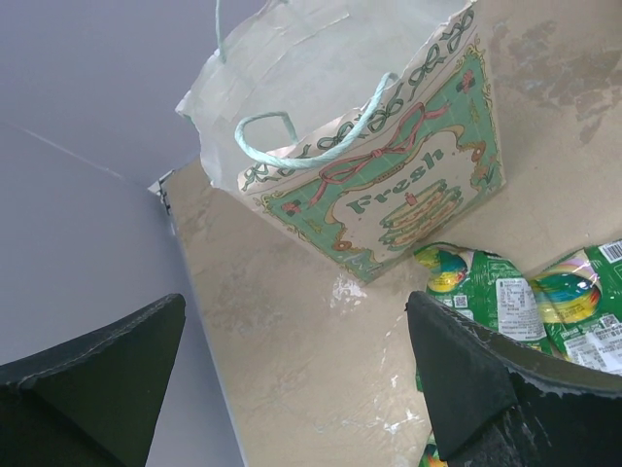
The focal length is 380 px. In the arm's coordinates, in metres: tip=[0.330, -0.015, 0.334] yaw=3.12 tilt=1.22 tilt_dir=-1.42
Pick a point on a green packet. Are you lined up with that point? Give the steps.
Green packet: pixel (478, 282)
Where the gripper would land if lowered straight down: (428, 348)
Gap right in the picture ≈ 0.064 m
Gap up in the picture ≈ 0.056 m
Picture right, in the arm's axes = (cos(yaw), sin(yaw)) = (cos(3.12), sin(3.12)) = (-1.000, 0.022)
Picture up, in the arm's axes = (-sin(yaw), cos(yaw)) = (-0.022, -1.000)
Move = gap right × picture right + gap up × picture up = 0.064 × (-1.000, 0.022) + 0.056 × (-0.022, -1.000) = (-0.065, -0.055) m
New position = tip + move = (0.330, -0.015) + (-0.065, -0.055) = (0.265, -0.070) m
Distance to move = √((-0.065)² + (-0.055)²) = 0.085 m
Lined up (within 0.02 m)? 0.085 ≥ 0.02, so no
